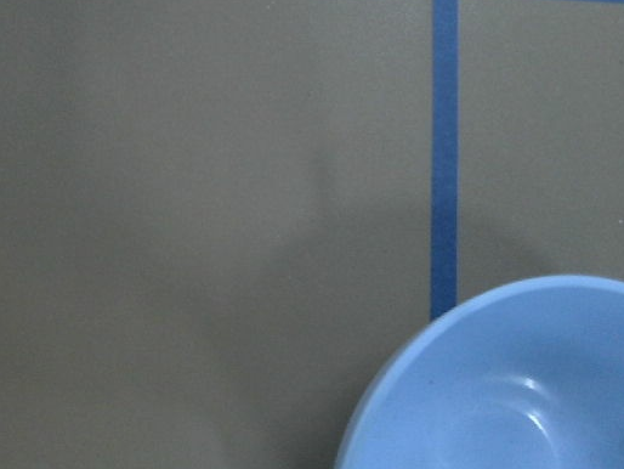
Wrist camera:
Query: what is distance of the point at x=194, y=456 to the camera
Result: Roughly 19.5 centimeters from the viewpoint.
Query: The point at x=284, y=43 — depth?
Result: Depth: 20.5 centimeters.
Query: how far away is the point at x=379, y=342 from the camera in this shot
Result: The depth is 20.4 centimeters.
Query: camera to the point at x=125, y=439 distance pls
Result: About 19.2 centimeters from the camera.
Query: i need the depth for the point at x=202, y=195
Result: Roughly 19.9 centimeters.
